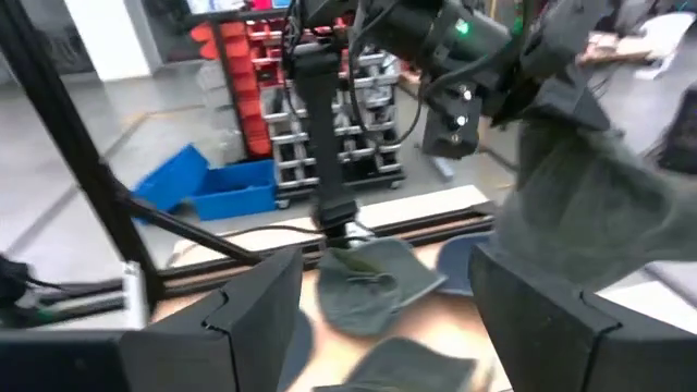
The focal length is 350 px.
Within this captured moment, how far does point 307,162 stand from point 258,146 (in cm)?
61.6

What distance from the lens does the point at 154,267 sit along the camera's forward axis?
64.8cm

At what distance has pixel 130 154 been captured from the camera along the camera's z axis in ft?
11.630

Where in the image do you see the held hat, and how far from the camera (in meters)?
(588, 185), 0.278 meters

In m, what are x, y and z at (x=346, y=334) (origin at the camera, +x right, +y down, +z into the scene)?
(-0.005, 0.226, 0.575)

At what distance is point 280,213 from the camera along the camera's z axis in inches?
94.92

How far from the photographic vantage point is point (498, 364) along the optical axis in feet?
1.661

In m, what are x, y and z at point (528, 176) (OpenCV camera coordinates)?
(0.156, -0.019, 0.302)

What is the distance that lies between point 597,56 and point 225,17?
2.500 metres

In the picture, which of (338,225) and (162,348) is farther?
(338,225)

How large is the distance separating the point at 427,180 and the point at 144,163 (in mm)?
2646

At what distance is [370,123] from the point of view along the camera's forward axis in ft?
7.622

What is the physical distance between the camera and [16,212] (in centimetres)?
277.4

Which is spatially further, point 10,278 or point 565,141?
point 10,278

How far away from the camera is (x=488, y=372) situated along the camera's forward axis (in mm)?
496

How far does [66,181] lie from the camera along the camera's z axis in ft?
10.397

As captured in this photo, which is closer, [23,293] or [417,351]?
[417,351]

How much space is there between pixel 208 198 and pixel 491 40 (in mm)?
2342
